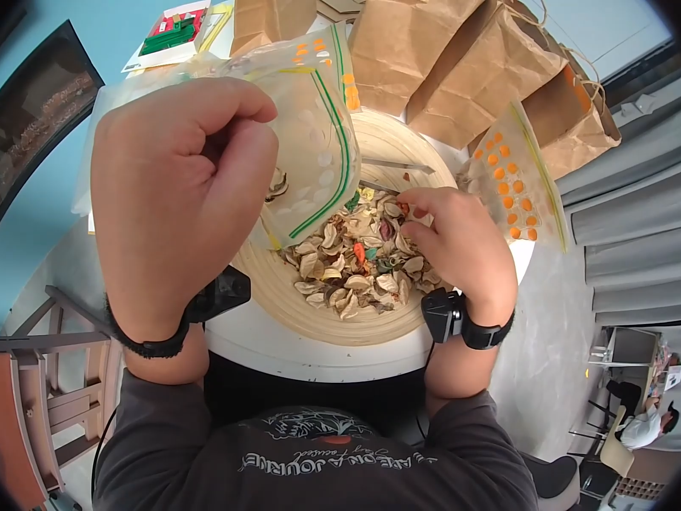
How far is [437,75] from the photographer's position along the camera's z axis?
273 millimetres

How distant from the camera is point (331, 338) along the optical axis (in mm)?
262

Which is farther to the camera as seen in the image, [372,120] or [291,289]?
[372,120]

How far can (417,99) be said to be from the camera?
0.336 meters

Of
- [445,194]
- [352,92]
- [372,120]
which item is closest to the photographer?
[445,194]

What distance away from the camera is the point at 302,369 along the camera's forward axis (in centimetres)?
29.4

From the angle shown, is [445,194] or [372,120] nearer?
[445,194]

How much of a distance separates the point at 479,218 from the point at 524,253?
1.020 feet

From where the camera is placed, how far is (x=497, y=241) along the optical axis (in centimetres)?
19.6

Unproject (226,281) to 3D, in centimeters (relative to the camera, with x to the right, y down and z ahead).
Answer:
(-7.4, 1.6, 15.8)

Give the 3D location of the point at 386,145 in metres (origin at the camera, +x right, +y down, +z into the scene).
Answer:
(0.062, -0.149, 0.327)

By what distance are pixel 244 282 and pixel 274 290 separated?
9.5cm

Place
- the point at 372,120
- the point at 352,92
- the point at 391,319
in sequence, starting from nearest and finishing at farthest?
the point at 352,92 → the point at 391,319 → the point at 372,120

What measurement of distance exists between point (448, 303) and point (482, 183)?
17.8 centimetres

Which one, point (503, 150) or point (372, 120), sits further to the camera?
point (372, 120)

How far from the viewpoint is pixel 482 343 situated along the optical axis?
22.2 centimetres

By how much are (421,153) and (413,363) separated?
0.940 ft

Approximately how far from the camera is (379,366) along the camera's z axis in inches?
12.42

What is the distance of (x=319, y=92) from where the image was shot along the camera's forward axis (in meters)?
0.177

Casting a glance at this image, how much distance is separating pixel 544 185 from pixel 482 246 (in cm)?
12.1

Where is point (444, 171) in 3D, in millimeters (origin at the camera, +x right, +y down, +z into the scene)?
(142, -115, 325)

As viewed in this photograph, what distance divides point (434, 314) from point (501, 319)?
0.067 metres

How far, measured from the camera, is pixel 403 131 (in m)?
0.323
